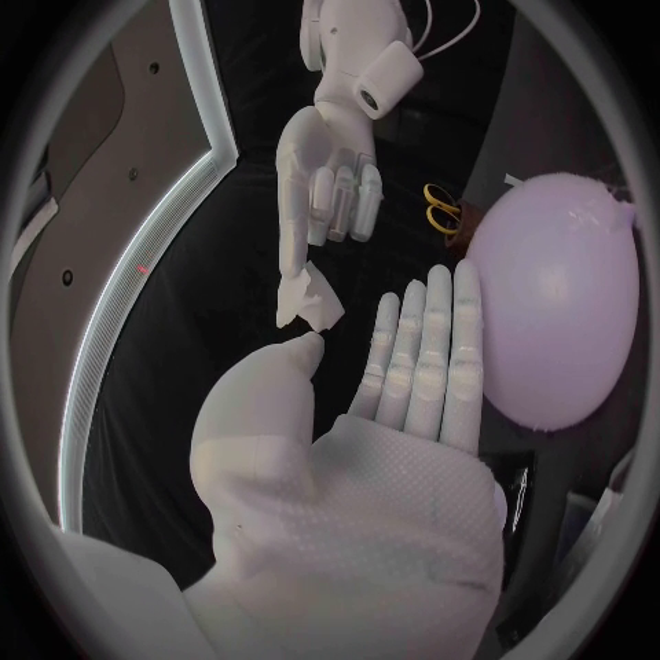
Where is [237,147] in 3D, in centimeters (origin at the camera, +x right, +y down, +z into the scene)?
(-72.4, -112.1, 104.8)

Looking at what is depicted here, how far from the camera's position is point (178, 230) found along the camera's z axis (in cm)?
93.5

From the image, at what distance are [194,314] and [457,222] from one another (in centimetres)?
97.5

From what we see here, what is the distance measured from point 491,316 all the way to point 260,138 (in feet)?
4.791

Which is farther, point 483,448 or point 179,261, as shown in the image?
point 179,261

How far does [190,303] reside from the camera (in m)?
0.743

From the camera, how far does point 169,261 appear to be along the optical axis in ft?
2.826

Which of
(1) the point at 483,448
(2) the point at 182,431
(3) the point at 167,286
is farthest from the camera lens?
(3) the point at 167,286

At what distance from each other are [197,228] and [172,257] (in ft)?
0.700

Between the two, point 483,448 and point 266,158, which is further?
point 266,158

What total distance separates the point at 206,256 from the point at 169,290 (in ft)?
0.888

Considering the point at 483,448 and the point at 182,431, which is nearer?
the point at 483,448

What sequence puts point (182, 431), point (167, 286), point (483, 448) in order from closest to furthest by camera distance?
point (483, 448)
point (182, 431)
point (167, 286)

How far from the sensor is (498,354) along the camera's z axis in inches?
3.66

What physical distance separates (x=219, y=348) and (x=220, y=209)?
76.4 cm

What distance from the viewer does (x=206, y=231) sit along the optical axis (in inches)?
35.27

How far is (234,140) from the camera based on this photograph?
3.305ft

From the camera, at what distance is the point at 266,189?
0.948 metres

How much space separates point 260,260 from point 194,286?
375 millimetres

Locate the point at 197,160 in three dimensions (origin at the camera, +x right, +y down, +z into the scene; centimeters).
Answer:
(-91.4, -93.0, 85.9)

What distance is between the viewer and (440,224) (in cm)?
28.1

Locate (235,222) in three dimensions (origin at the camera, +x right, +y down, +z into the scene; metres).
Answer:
(-0.533, -0.484, 0.884)

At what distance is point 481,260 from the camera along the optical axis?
103mm
